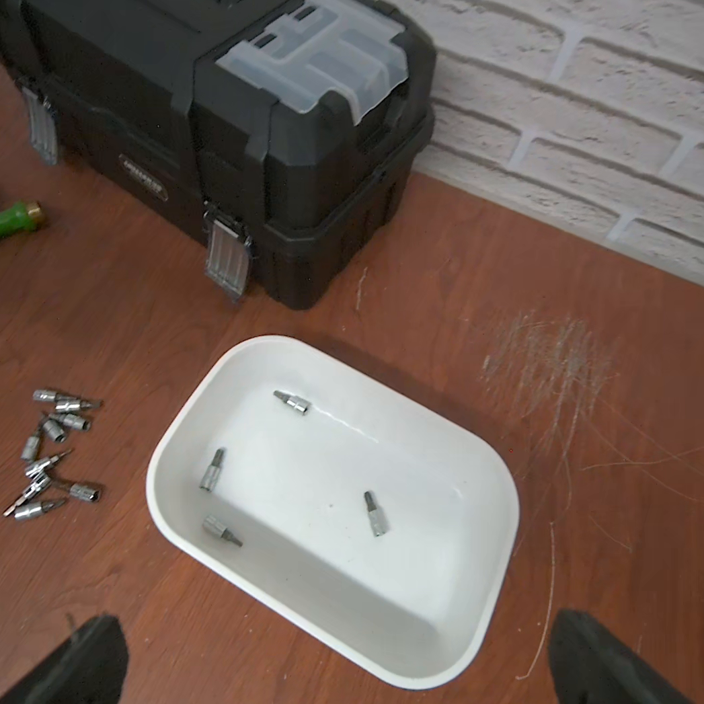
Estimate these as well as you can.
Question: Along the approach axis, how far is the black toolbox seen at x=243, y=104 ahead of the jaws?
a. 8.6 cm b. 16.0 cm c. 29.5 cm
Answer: c.

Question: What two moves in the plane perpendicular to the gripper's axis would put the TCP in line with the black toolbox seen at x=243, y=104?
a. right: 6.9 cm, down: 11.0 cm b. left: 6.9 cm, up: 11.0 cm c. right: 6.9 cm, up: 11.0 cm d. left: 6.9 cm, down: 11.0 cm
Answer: b.

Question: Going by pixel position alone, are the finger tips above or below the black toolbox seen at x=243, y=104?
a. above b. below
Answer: b.

